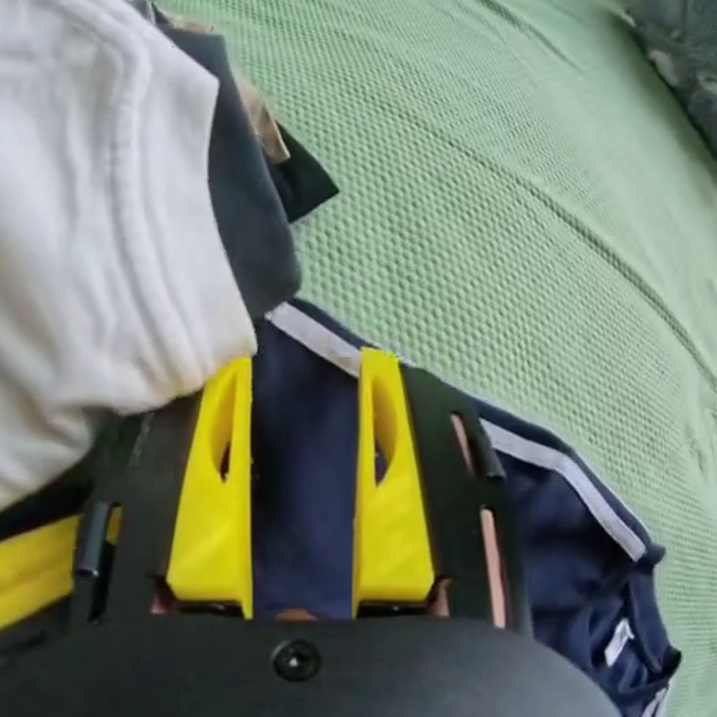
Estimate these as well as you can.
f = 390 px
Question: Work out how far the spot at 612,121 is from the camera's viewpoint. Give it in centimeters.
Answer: Approximately 36.9 cm.

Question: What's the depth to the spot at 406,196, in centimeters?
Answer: Somewhere near 25.3 cm.

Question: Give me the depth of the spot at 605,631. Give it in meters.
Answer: 0.227 m.

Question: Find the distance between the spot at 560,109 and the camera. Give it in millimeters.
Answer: 335 mm.

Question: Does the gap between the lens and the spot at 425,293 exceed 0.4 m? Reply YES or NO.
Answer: NO.

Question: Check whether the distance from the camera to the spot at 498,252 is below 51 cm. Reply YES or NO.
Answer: YES.

